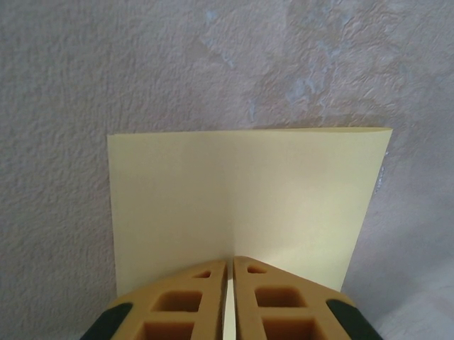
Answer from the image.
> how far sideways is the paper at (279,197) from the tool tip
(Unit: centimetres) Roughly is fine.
2 right
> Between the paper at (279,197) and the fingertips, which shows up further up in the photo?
the paper at (279,197)
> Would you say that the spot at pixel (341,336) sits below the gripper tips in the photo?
yes
